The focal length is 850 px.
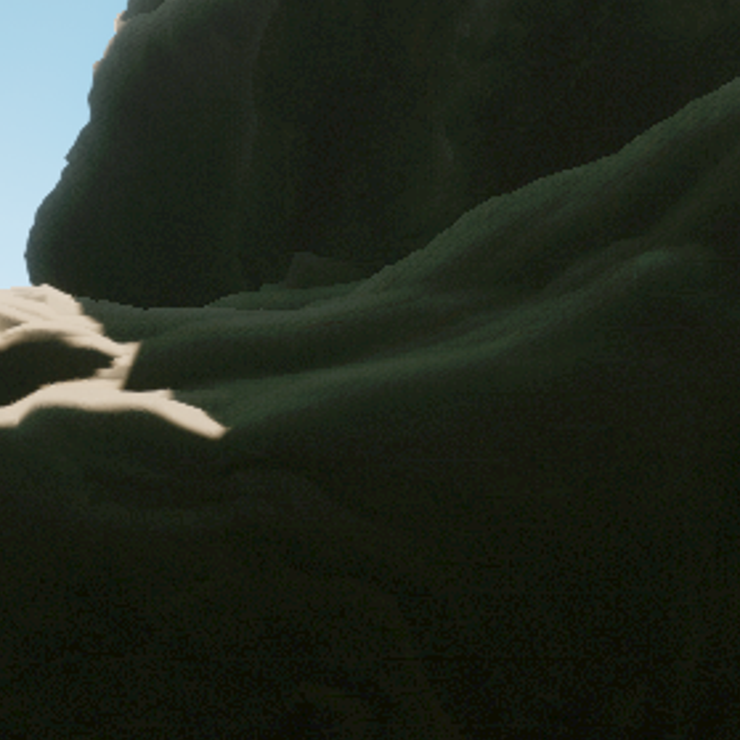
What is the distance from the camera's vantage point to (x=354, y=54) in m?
27.7

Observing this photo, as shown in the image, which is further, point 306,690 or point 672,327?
point 306,690

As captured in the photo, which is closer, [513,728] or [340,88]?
[513,728]

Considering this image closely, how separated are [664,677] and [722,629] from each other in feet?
2.81

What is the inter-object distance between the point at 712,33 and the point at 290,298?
12.2m

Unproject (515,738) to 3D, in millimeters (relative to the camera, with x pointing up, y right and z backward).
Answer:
(-4406, 1752, -9558)

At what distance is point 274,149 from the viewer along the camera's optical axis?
28.2 meters

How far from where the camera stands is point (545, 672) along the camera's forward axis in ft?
29.3

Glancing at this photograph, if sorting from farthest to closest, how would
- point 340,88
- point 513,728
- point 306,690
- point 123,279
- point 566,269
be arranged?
1. point 123,279
2. point 340,88
3. point 566,269
4. point 306,690
5. point 513,728

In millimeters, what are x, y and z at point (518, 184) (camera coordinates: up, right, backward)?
(4866, 4100, -23012)

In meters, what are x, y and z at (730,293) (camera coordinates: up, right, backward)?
(0.92, 4.36, -9.85)

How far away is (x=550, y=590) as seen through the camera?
8825 mm

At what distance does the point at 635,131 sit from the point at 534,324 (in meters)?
13.4

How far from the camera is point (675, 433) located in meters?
8.10

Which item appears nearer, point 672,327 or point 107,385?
point 672,327

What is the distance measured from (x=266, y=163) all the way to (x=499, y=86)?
7.90m

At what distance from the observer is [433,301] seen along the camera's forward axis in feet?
43.2

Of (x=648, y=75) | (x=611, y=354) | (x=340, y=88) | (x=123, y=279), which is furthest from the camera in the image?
(x=123, y=279)

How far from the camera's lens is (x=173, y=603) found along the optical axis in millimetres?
10219

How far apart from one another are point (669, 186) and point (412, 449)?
6624 millimetres

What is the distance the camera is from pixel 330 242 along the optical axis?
93.9 feet

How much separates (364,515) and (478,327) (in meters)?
3.28

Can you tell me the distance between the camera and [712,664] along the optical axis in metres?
8.46
